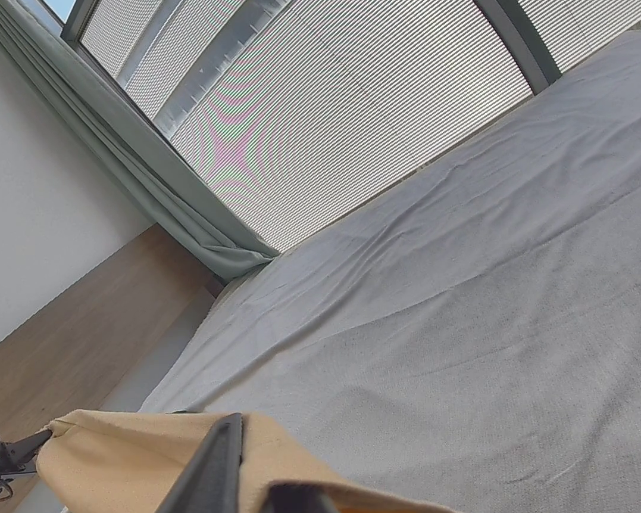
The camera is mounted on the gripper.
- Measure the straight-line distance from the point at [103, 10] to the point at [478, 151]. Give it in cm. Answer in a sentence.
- The estimated distance from the point at [478, 151] to the point at [103, 10] is 175.0 centimetres.
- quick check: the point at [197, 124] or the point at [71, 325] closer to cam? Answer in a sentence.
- In the depth comparison of the point at [197, 124] and the point at [71, 325], the closer one is the point at [71, 325].
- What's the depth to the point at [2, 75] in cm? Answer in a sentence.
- The camera depth at the point at [2, 75] is 92.7 centimetres.
